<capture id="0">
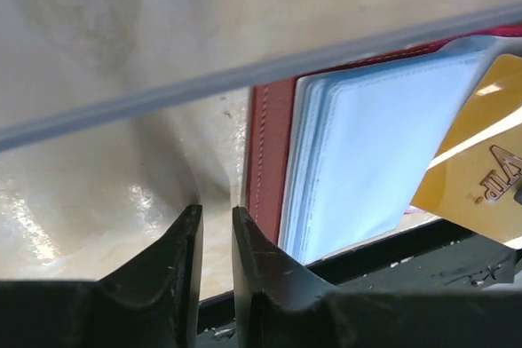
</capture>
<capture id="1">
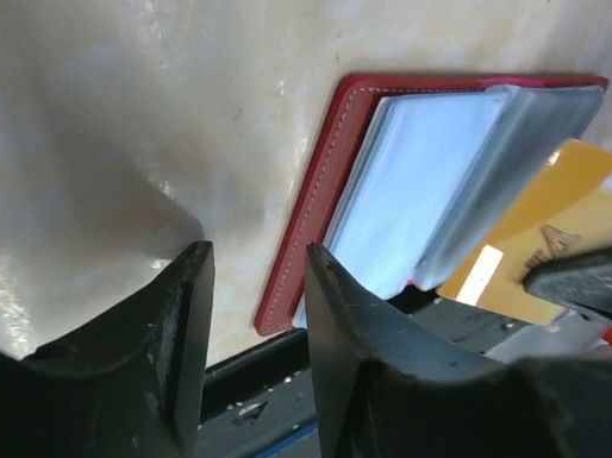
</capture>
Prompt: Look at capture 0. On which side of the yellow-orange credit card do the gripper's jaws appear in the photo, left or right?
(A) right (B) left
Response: B

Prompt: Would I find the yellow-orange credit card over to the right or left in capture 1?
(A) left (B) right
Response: B

